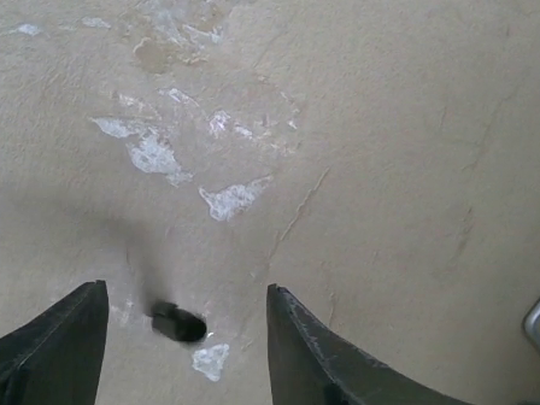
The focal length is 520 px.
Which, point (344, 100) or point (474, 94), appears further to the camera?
point (474, 94)

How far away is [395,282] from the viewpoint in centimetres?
25.0

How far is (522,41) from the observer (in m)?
0.253

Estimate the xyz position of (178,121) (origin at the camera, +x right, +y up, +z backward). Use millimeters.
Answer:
(-35, 31, -194)

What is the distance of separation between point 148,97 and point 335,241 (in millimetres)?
102

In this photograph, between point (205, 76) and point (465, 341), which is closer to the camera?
point (205, 76)

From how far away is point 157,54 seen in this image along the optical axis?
0.186m

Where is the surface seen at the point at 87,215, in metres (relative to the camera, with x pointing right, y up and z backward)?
(-0.068, -0.005, -0.186)

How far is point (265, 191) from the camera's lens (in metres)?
0.214

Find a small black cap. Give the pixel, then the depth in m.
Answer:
[178, 324], 0.206 m

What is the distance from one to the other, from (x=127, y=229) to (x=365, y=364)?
0.404ft

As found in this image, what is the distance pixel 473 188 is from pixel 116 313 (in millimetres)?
175

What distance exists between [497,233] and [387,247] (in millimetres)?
64

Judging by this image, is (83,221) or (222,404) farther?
(222,404)

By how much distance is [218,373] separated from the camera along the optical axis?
221mm

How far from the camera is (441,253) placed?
25.8 cm

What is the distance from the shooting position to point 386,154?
0.234m

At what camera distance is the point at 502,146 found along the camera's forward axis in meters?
0.260
